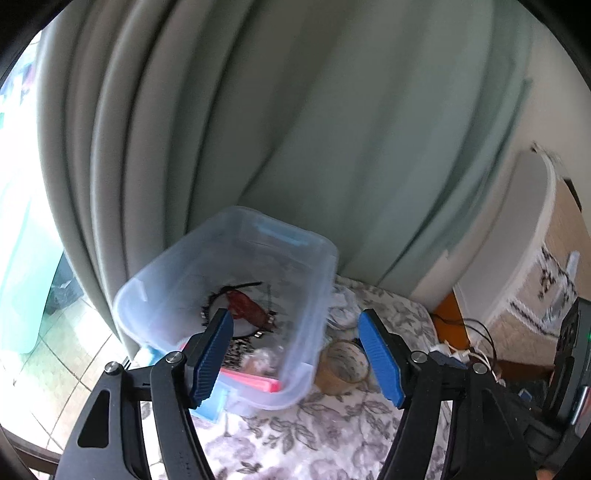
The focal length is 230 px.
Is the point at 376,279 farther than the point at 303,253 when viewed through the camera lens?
Yes

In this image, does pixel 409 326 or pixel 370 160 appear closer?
pixel 370 160

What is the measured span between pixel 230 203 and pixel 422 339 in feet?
1.848

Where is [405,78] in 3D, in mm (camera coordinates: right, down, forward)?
(202, -320, 284)

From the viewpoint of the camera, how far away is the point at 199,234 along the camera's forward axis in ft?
1.020

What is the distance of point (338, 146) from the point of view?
37.7 centimetres

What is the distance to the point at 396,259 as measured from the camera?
0.510m

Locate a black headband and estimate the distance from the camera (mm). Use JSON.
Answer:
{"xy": [236, 287], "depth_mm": 437}

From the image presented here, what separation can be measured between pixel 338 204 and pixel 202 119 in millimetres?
307

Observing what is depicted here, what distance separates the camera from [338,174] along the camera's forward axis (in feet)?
1.357

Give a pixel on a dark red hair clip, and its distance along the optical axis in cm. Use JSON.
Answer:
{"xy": [249, 307], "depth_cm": 38.7}

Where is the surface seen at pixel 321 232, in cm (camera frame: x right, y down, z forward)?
(5.9, -4.7, 49.9)

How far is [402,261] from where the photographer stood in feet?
1.704

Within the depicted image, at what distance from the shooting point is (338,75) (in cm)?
29.7

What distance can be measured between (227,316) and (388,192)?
0.418 meters

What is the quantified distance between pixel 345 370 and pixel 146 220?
39.9 centimetres

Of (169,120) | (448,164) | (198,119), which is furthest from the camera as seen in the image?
(448,164)

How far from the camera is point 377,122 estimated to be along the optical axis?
0.345m

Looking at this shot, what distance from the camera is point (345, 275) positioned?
0.572 meters

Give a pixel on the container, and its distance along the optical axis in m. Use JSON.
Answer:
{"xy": [314, 314], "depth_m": 0.252}
